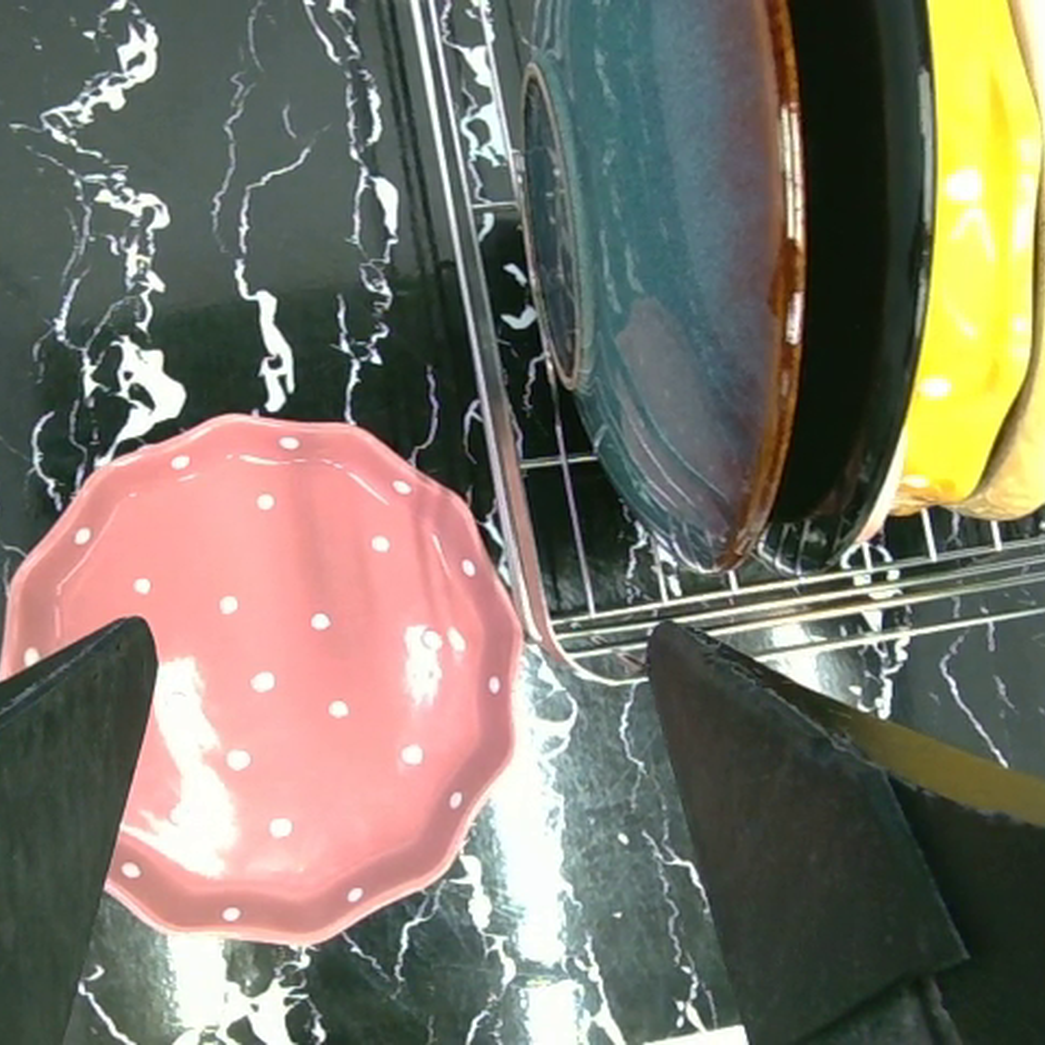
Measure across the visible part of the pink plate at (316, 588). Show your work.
Actual size: about 19.3 cm
Edge pixels: (160, 444), (389, 901)
Apparent size = sqrt((389 - 160)^2 + (901 - 444)^2) = 511 px
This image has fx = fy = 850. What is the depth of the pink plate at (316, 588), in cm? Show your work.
Depth = focal length * actual size / apparent size = 850 * 19.3 / 511 = 32.1 cm
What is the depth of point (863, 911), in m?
0.081
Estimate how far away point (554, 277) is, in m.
0.253
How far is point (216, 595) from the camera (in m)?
0.332
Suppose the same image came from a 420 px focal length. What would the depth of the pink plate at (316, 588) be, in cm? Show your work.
Depth = focal length * actual size / apparent size = 420 * 19.3 / 511 = 15.9 cm
